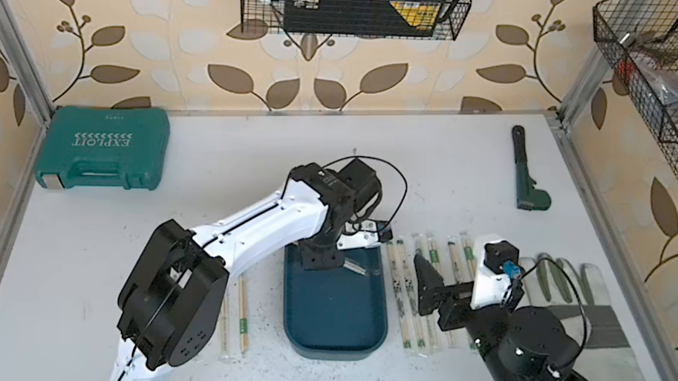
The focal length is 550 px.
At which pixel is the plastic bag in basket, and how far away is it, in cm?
(670, 83), 74.6 cm
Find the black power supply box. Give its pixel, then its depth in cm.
(312, 8), 85.0 cm
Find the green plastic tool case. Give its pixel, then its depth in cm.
(124, 148), 111.0 cm
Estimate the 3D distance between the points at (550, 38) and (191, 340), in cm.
94.4
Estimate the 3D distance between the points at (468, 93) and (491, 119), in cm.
7.9
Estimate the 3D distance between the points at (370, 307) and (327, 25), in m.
0.47
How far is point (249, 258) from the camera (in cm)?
59.7
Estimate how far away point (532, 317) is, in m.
0.59
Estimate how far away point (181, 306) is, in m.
0.54
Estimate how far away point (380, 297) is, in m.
0.89
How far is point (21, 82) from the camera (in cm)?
116.3
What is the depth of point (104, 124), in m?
1.15
